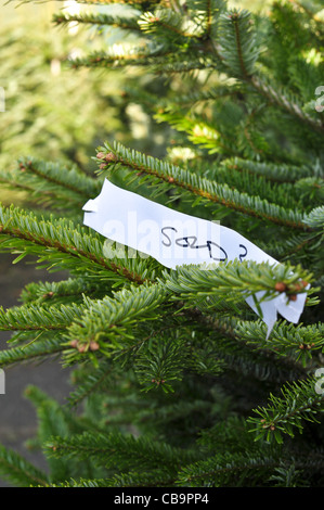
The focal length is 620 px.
Between point [322, 394] and point [198, 338], the lens is nearest to point [322, 394].
The fir branch at [198, 187] lies at a distance from the folded paper tag at [179, 240] of about 67 millimetres.
From the viewpoint of this photo, the folded paper tag at [179, 240] is 443 millimetres away.
The distance between the camera and the fir branch at [198, 187] comes out to 491 millimetres.
Looking through the camera, point [132, 203] is about 447 millimetres away.
